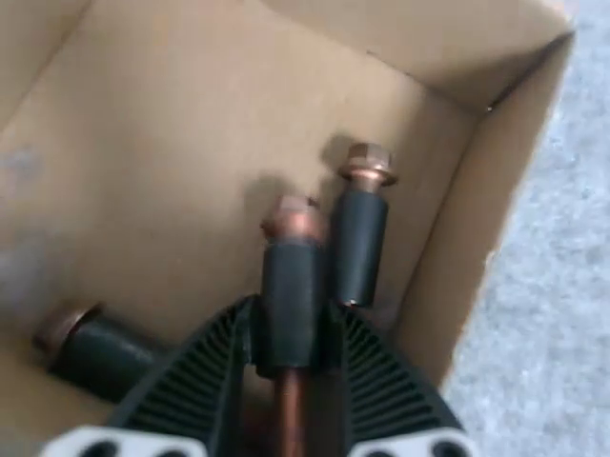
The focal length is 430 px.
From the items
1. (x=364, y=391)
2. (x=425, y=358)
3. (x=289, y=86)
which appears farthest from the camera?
(x=289, y=86)

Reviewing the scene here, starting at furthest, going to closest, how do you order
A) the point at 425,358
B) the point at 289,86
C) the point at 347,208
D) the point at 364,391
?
the point at 289,86 > the point at 347,208 > the point at 425,358 > the point at 364,391

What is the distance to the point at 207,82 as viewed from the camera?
15.9cm

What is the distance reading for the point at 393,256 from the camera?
0.495ft

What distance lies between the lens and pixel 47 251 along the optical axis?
0.140m

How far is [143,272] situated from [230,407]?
0.070m

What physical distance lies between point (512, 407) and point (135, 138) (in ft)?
0.520

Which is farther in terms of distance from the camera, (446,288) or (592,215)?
(592,215)

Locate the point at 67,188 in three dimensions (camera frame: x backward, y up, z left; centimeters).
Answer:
(-14.6, 1.4, 8.4)

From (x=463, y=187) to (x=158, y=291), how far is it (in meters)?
0.107

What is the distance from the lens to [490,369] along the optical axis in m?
0.147

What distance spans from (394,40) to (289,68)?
0.131ft

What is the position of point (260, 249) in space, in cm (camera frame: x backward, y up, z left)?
(-14.7, -0.7, 1.9)

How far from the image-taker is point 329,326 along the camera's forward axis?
0.116 meters

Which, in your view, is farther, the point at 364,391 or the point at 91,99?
the point at 91,99

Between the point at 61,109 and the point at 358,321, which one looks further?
the point at 61,109

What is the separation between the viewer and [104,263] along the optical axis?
14.1cm

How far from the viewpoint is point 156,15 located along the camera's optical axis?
6.41 inches

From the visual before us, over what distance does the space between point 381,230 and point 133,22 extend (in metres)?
0.121

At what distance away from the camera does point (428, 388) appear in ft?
0.291

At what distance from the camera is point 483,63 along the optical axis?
141 millimetres

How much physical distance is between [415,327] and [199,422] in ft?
0.225

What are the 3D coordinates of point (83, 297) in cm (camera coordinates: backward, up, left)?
(-13.8, -2.2, 7.5)
